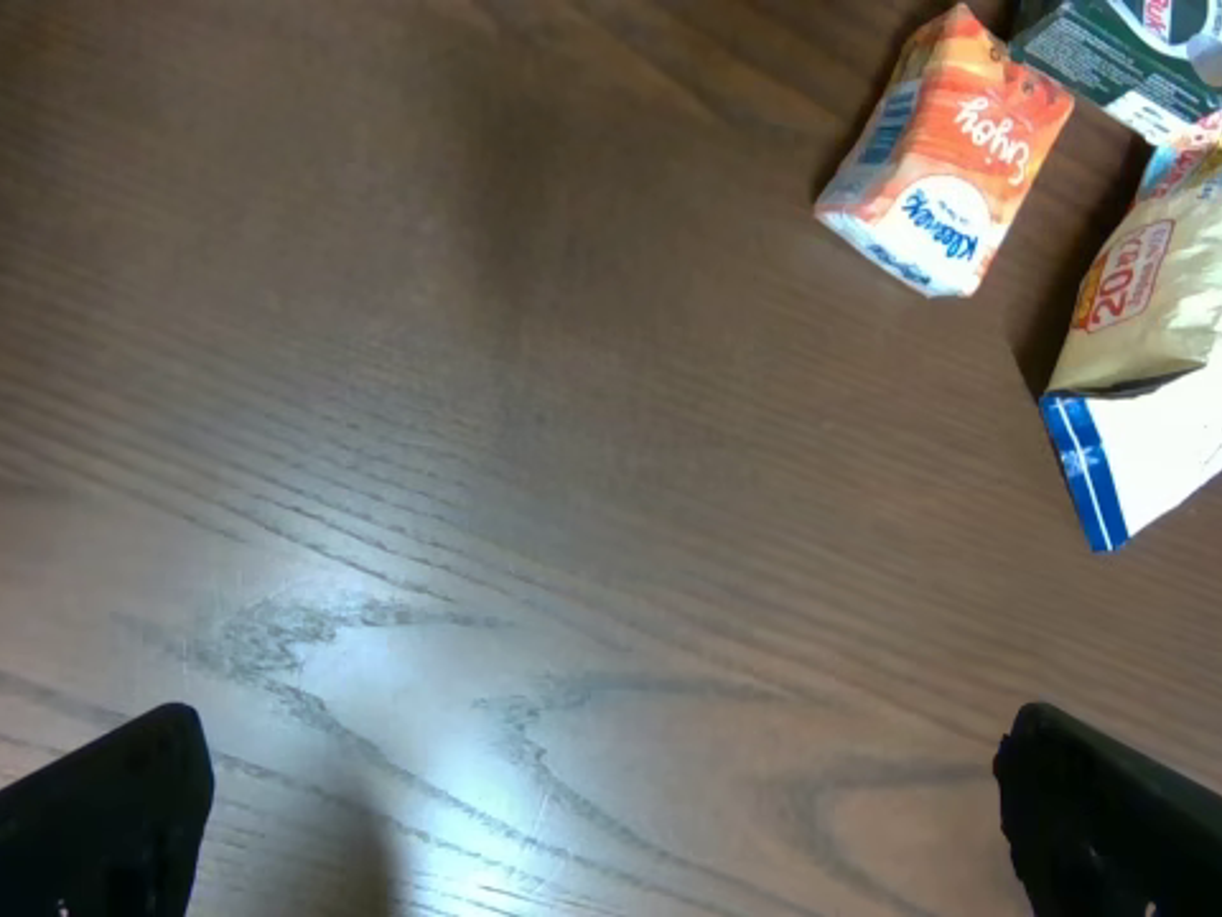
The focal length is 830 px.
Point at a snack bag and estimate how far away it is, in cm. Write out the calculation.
Location: (922, 199)
Edges: (877, 112), (1025, 197)
Apparent span = √((1025 − 877)² + (197 − 112)²) = 171 px
True span ≈ 5.3 cm
Distance from the camera = focal length × true span / apparent span = 830 × 5.3 / 171 = 25.7 cm
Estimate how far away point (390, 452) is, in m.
0.269
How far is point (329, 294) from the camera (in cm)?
25.9
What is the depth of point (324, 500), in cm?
26.8
